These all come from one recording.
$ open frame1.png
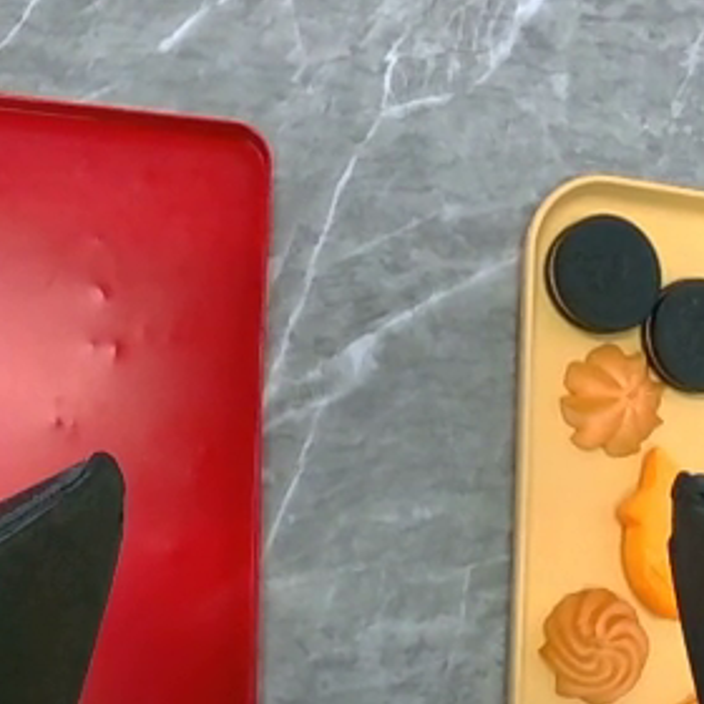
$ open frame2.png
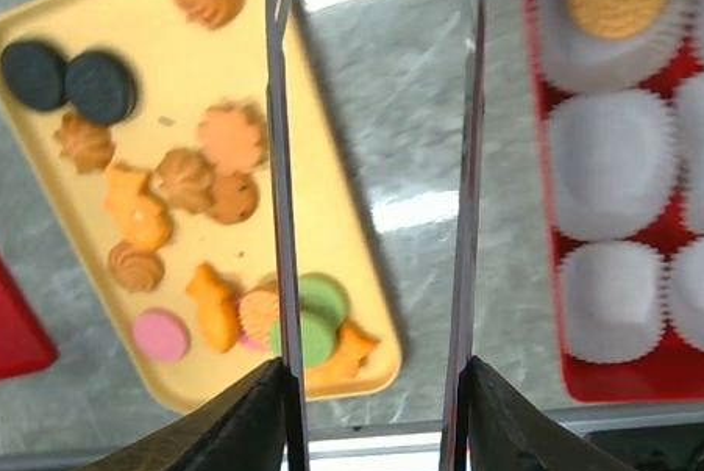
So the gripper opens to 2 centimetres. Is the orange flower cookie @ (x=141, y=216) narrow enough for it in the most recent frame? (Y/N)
N.
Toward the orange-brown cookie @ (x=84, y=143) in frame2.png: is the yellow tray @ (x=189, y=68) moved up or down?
Down.
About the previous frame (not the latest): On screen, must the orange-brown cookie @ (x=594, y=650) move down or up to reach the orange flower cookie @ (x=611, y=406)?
Up.
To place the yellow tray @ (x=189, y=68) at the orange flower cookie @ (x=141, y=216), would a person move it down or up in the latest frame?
Down.
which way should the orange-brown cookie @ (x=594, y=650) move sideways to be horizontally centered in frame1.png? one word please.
Left.
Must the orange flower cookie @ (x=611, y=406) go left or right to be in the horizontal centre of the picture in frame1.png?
Left.
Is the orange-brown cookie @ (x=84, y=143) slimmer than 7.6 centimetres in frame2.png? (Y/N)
Y.
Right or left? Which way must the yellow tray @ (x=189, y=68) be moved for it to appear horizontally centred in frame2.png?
Right.
